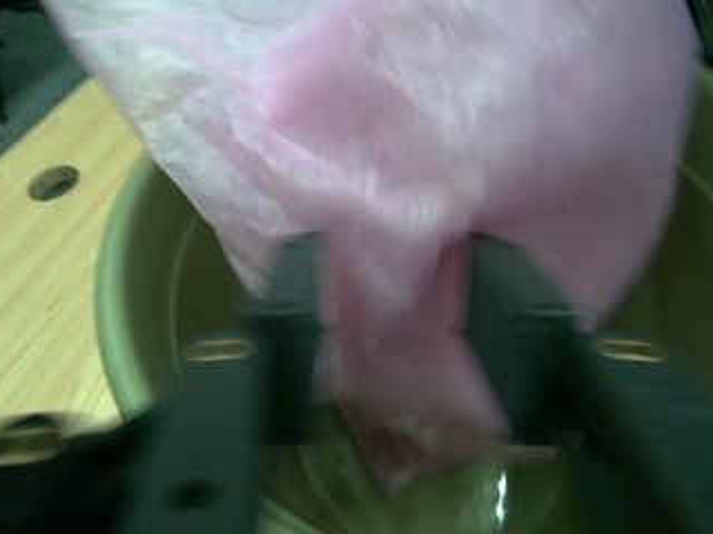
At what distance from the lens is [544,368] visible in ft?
0.241

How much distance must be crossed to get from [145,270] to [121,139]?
1.360 ft

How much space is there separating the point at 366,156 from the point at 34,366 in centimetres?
34.9

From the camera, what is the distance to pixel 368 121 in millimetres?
102

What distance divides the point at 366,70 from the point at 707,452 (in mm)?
87

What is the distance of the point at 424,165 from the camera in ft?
0.329

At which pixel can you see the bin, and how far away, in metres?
[139,292], 0.142 metres

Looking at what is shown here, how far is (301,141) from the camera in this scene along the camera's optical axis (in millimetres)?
103

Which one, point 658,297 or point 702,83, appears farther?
point 658,297

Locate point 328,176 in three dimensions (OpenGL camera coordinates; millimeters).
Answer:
(-6, 19, -101)

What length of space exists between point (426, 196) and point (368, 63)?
0.101ft

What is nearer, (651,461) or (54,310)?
(651,461)

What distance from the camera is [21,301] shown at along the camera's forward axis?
38.0 cm

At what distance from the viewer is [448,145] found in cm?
9.9

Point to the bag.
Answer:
(391,334)

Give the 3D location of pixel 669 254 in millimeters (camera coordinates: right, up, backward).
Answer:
(128, 5, -197)

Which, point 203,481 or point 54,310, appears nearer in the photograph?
point 203,481

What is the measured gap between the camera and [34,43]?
194.8 centimetres

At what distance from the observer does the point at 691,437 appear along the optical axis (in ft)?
0.172
